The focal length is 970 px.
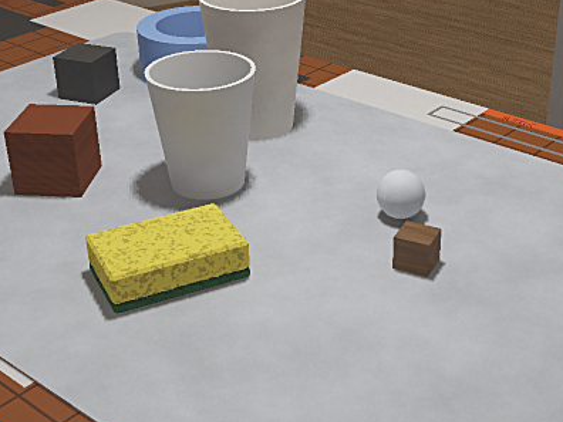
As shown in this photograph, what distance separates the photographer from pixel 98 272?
1.997 ft

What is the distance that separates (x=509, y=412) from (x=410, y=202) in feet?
0.64

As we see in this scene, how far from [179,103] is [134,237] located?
0.11 m

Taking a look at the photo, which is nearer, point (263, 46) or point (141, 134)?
point (263, 46)

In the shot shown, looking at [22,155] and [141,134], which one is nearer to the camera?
[22,155]

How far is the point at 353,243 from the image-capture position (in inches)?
25.82

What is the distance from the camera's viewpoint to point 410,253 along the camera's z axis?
2.021 feet

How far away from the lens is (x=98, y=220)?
27.24 inches

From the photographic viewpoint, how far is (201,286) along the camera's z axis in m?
0.61

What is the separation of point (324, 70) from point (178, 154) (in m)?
0.29

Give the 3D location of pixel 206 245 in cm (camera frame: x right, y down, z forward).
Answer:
(-4.7, 2.1, 60.9)

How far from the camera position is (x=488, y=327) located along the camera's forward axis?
0.57m

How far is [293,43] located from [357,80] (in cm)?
16.1

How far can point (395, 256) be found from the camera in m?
0.62

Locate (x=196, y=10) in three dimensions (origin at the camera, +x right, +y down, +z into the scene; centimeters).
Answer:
(-8.3, -19.7, 95.0)

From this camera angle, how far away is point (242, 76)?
2.352 ft

